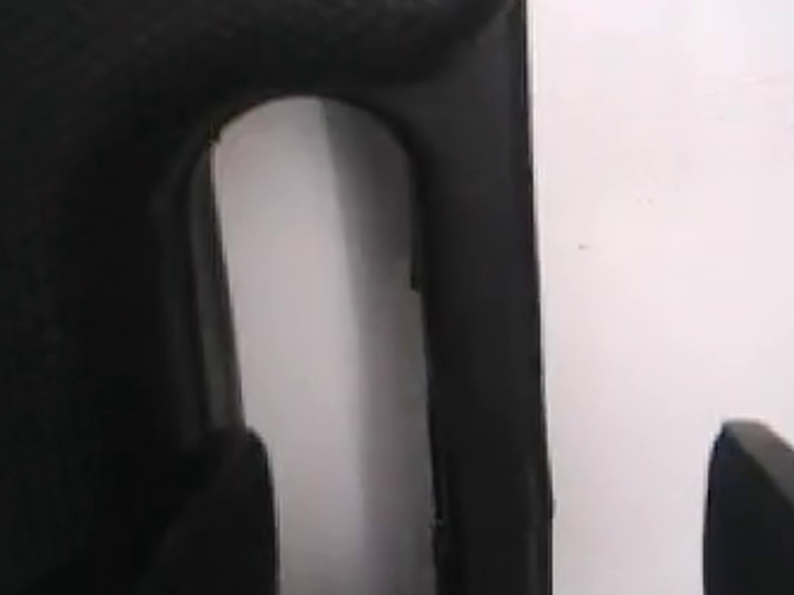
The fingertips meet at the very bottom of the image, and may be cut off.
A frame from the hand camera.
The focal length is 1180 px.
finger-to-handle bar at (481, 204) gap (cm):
4.1
